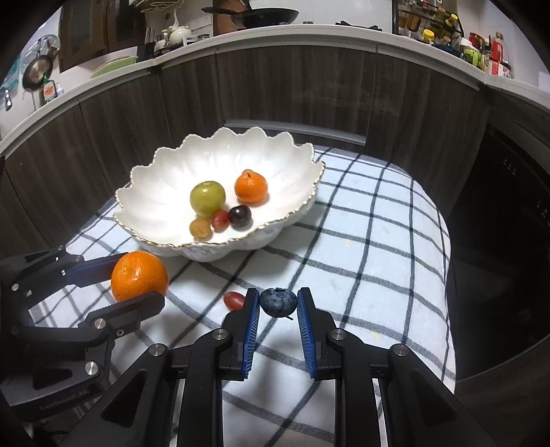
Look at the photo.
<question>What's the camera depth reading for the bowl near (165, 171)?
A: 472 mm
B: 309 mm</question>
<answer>B</answer>
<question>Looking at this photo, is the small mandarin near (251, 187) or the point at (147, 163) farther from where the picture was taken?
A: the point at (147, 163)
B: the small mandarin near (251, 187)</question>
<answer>A</answer>
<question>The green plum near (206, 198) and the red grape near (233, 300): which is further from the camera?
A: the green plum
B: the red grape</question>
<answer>A</answer>
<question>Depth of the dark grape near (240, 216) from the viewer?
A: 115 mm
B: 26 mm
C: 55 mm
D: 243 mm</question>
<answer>D</answer>
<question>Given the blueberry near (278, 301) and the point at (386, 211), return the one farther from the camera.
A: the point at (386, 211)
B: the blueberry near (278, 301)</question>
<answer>A</answer>
